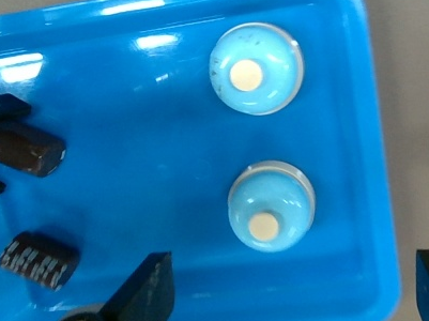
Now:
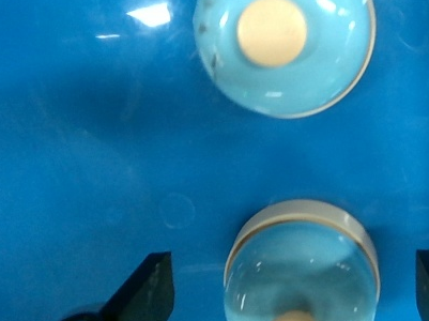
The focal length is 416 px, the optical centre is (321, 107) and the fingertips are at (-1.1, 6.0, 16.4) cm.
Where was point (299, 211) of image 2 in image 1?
[268, 165]
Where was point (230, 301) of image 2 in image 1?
[231, 211]
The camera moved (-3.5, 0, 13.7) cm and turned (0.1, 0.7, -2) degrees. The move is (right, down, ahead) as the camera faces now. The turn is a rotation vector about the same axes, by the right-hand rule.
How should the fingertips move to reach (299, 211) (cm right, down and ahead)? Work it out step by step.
In image 1: (268, 165)
Lens distortion: small
Without the rotation = (268, 165) rotated by (-0.1, -0.7, 2) degrees = (261, 164)
Disparity in y = 164 - 211 = -47 px
Pixels from centre = 164 - 107 = 57 px
Depth = (focal length * move down - pixels from centre * move ahead) / disparity = (416 * 0 - 57 * 13.7) / (-47) = (0 - 780.9) / (-47) = -780.9 / (-47) = 16.6 cm
Right of the camera = (x - centre x) * depth / focal length = (299 - 321) * 16.6 / 416 = -0.9 cm
Down from the camera = (y - centre y) * depth / focal length = (211 - 107) * 16.6 / 416 = 4.2 cm
From the fingertips = (right, down, depth) - fingertips = (-0.9, 4.2, 16.6) - (-1.1, 6.0, 16.4) = (0.2, -1.8, 0.2) cm
Between the fingers? maybe
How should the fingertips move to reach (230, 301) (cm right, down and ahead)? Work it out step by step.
In image 1: (231, 211)
Lens distortion: small
Without the rotation = (231, 211) rotated by (-0.1, -0.7, 2) degrees = (222, 209)
Disparity in y = 209 - 301 = -92 px
Pixels from centre = 209 - 107 = 102 px
Depth = (focal length * move down - pixels from centre * move ahead) / disparity = (416 * 0 - 102 * 13.7) / (-92) = (0 - 1397.4) / (-92) = -1397.4 / (-92) = 15.2 cm
Right of the camera = (x - centre x) * depth / focal length = (230 - 321) * 15.2 / 416 = -3.3 cm
Down from the camera = (y - centre y) * depth / focal length = (301 - 107) * 15.2 / 416 = 7.1 cm
From the fingertips = (right, down, depth) - fingertips = (-3.3, 7.1, 15.2) - (-1.1, 6.0, 16.4) = (-2.2, 1.1, -1.2) cm
Between the fingers? maybe
